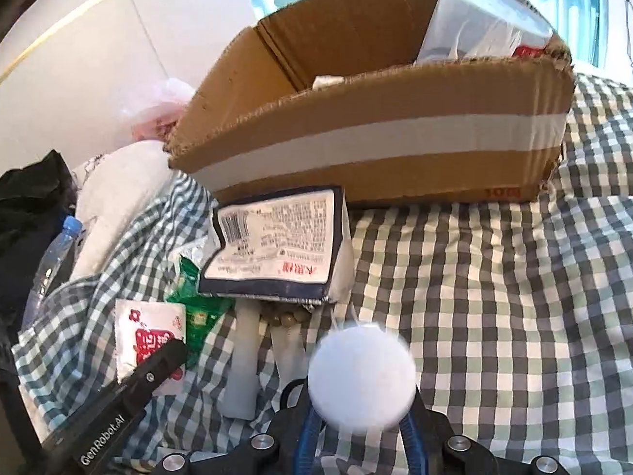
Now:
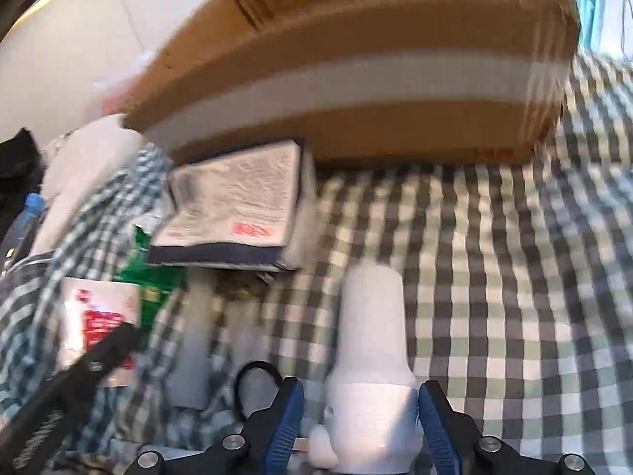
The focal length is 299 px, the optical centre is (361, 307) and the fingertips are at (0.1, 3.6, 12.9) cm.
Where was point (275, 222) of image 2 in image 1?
[317, 262]
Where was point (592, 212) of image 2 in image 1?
[590, 242]
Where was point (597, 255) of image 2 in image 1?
[593, 282]
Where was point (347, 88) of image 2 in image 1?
[375, 143]
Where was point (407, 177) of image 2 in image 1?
[428, 215]
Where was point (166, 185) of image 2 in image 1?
[213, 221]
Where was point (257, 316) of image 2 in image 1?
[300, 340]
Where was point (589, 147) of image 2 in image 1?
[590, 178]
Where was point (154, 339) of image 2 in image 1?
[204, 358]
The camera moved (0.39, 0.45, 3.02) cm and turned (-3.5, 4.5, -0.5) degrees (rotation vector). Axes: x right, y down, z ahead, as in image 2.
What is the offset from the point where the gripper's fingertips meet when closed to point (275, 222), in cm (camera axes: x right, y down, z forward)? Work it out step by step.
Same point in image 1: (317, 262)
Lens distortion: too large to triangulate
Depth by eye ≈ 13.9 cm
Right of the camera ≈ -4.3 cm
Down from the camera ≈ -4.2 cm
Offset = (right, down, depth) - fingertips = (-4.3, -4.2, 13.9) - (0.1, 3.6, 12.9) = (-4.4, -7.8, 1.0) cm
Between the fingers? no
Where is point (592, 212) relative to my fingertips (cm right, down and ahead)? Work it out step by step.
Same point in image 1: (590, 242)
Lens distortion: too large to triangulate
Depth by eye ≈ 13.0 cm
Right of the camera ≈ 13.6 cm
Down from the camera ≈ -5.6 cm
Offset = (right, down, depth) - fingertips = (13.6, -5.6, 13.0) - (0.1, 3.6, 12.9) = (13.5, -9.2, 0.1) cm
Between the fingers? no
